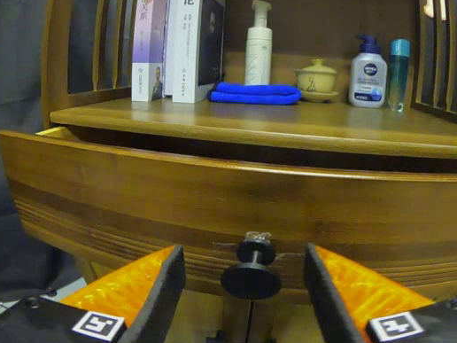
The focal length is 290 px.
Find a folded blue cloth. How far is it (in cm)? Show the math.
Position in the image: (255, 93)
Edges: (211, 92), (301, 95)
Apparent size = √((301 - 211)² + (95 - 92)²) = 90 px
True size ≈ 13.4 cm
Distance from the camera = focal length × true size / apparent size = 290 × 13.4 / 90 = 43.2 cm
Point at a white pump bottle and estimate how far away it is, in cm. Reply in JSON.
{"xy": [259, 45], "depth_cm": 46.4}
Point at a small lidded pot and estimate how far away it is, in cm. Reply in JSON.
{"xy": [316, 81], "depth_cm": 46.6}
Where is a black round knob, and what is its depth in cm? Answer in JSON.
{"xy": [251, 276], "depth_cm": 13.6}
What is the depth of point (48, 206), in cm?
21.3
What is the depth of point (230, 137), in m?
0.248
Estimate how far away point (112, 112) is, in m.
0.309
